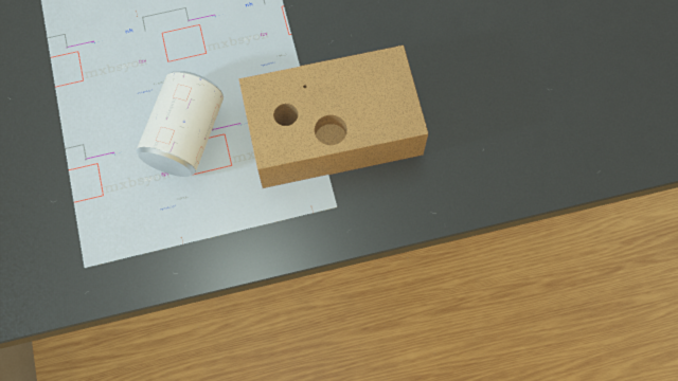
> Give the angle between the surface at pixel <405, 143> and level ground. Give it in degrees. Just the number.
89
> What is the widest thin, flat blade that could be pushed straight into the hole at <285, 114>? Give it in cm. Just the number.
2.9
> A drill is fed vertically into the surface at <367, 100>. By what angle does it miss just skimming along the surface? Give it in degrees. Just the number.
90
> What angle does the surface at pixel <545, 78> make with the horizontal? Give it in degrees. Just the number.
0
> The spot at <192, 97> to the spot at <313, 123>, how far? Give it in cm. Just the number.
14.6
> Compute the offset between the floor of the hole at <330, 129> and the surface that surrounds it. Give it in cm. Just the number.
2.8
